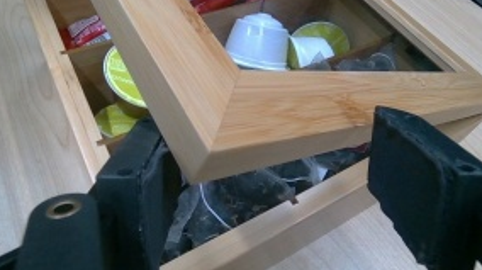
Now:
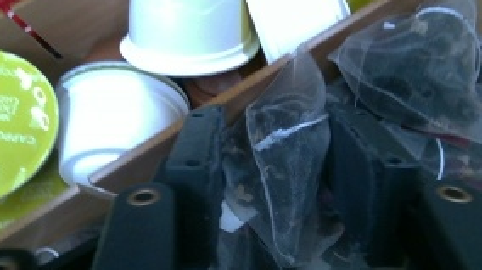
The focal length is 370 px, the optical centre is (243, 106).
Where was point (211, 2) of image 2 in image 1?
[276, 38]
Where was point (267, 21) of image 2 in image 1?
[300, 53]
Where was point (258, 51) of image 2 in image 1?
[293, 68]
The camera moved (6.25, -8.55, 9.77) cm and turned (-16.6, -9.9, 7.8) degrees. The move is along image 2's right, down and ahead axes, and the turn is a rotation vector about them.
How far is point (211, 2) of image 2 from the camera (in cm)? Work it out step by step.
Same point in image 1: (276, 38)
Lens distortion: small
Without the rotation = (276, 38) rotated by (16.6, 9.9, -7.8) degrees = (331, -96)
Shift in x = 331 - 211 = 120 px
Pixels from centre = 331 - 243 = 88 px
Depth = (focal length * move right - pixels from centre * move ahead) / shift = (370 * 6.25 - 88 * 9.77) / 120 = (2312.5 - 859.76) / 120 = 1452.74 / 120 = 12.1 cm
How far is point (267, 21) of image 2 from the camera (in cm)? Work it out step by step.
Same point in image 1: (300, 53)
Lens distortion: small
Without the rotation = (300, 53) rotated by (16.6, 9.9, -7.8) degrees = (360, -83)
Shift in y = -83 - 21 = -104 px
Pixels from centre = -83 - 106 = -189 px
Depth = (focal length * move down - pixels from centre * move ahead) / shift = (370 * (-8.55) - (-189) * 9.77) / (-104) = (-3163.5 - (-1846.53)) / (-104) = -1316.97 / (-104) = 12.7 cm
